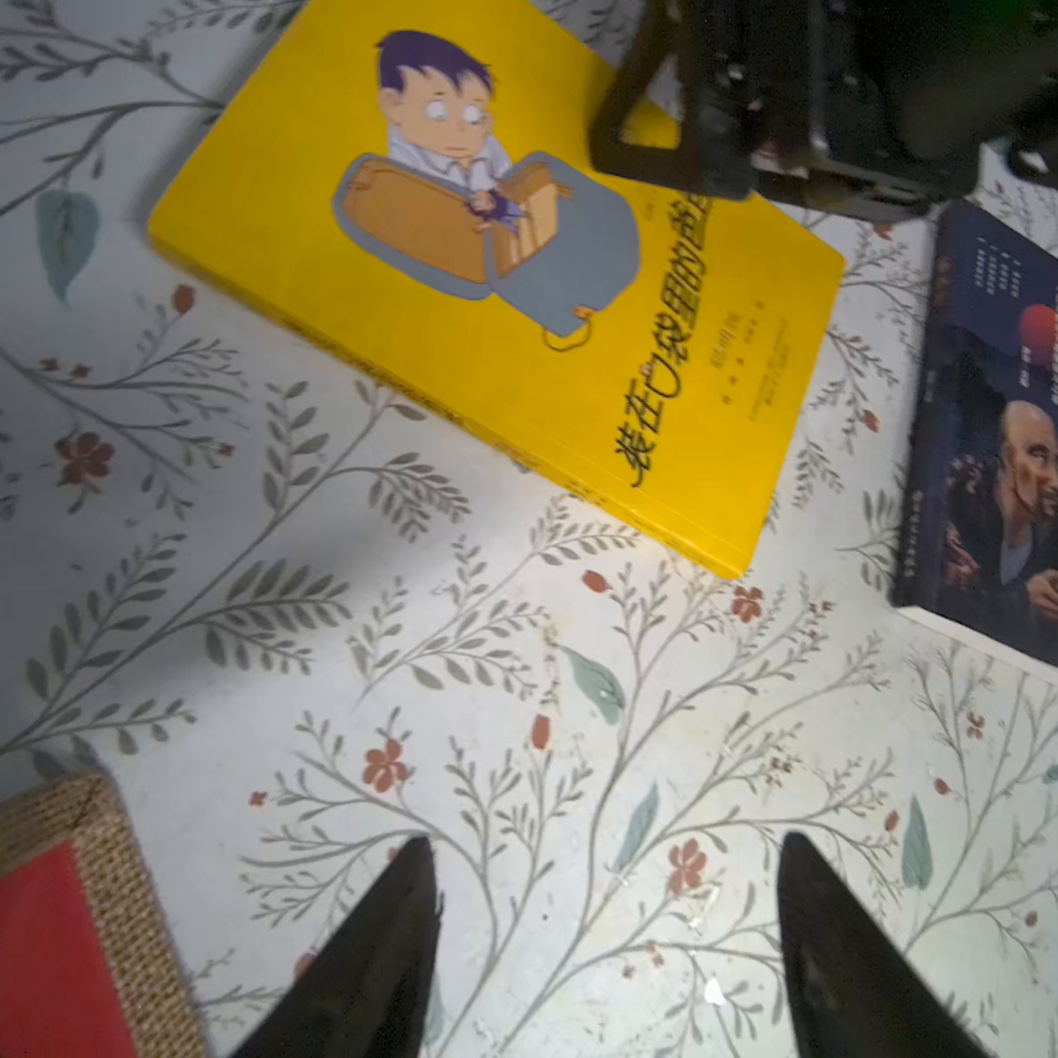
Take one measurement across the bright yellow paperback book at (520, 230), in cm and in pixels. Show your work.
Physical span ≈ 21.3 cm
Endpoints: (253, 76), (803, 394)
Span in pixels = √((803 − 253)² + (394 − 76)²) = 635 px
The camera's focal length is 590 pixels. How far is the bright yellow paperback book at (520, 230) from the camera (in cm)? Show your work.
Distance from the camera = focal length × physical span ÷ span in pixels = 590 × 21.3 ÷ 635 = 19.8 cm
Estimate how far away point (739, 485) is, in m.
0.224
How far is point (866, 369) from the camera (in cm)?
27.8
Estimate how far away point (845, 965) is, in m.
0.068
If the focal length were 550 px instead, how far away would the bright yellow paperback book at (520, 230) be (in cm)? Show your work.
Distance from the camera = focal length × physical span ÷ span in pixels = 550 × 21.3 ÷ 635 = 18.4 cm
